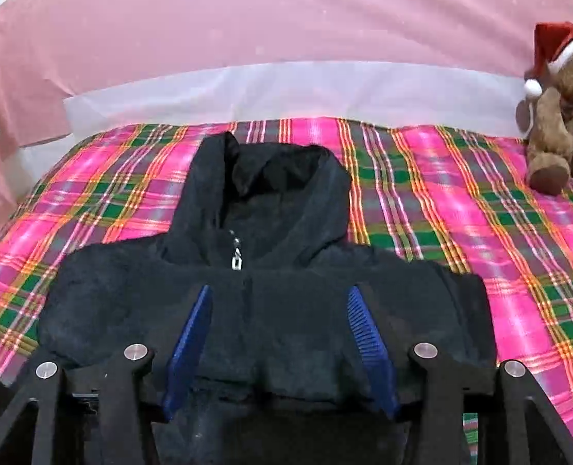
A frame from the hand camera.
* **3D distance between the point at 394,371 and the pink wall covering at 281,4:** 768 mm
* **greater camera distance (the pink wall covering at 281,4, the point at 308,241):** the pink wall covering at 281,4
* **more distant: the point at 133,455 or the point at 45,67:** the point at 45,67
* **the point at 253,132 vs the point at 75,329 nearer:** the point at 75,329
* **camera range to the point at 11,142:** 863 mm
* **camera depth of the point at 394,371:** 74 mm
